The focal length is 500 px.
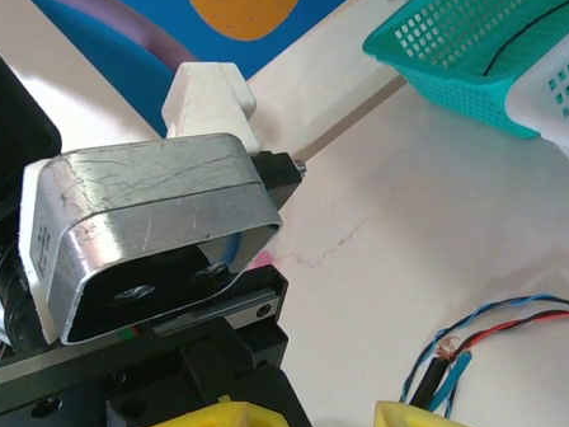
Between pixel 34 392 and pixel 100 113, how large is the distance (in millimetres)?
608

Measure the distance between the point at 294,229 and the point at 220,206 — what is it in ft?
1.779

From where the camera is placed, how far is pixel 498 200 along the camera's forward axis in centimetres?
47.1

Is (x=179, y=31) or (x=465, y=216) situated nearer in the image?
(x=465, y=216)

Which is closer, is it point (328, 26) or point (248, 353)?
point (248, 353)

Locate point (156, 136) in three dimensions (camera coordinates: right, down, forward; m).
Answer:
(-0.177, -0.106, 0.709)

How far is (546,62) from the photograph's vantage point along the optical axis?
39.8 cm

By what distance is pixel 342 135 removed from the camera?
72.1 cm

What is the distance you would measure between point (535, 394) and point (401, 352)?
11.4cm

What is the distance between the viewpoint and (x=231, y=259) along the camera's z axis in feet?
0.356

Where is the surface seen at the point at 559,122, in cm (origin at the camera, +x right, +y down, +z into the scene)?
(19.2, -6.3, 34.3)

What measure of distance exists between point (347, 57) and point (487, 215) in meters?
0.367

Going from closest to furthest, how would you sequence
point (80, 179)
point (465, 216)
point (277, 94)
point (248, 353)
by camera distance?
1. point (80, 179)
2. point (248, 353)
3. point (465, 216)
4. point (277, 94)

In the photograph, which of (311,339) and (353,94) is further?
(353,94)

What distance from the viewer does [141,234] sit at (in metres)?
0.084

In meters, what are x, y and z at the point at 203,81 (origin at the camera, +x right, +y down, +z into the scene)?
(-0.019, -0.032, 0.123)

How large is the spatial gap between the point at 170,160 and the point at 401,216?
1.526ft

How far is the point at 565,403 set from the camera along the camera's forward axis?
31.6 centimetres

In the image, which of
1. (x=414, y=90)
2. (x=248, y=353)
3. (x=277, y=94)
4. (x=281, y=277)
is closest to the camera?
(x=248, y=353)

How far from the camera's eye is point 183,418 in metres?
0.081

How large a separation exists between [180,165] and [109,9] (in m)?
0.063

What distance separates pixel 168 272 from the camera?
9.6 cm

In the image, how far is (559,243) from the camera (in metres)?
0.401
